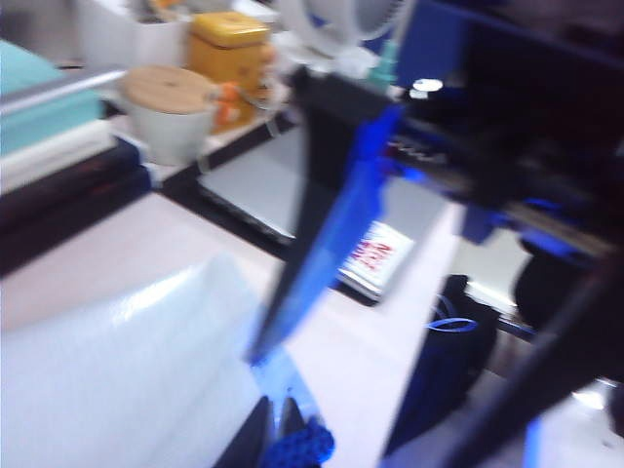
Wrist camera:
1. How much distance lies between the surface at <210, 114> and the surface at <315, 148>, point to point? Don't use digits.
thirty-nine centimetres
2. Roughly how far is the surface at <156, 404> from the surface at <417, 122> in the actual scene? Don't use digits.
twenty centimetres
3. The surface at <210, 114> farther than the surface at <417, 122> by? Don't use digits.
thirty-five centimetres
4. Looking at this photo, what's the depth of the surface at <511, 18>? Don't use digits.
ten centimetres
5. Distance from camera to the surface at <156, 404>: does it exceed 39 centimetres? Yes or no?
no
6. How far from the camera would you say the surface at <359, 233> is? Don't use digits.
seventeen centimetres
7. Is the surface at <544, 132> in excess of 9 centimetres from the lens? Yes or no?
yes
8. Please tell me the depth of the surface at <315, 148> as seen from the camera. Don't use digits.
fourteen centimetres
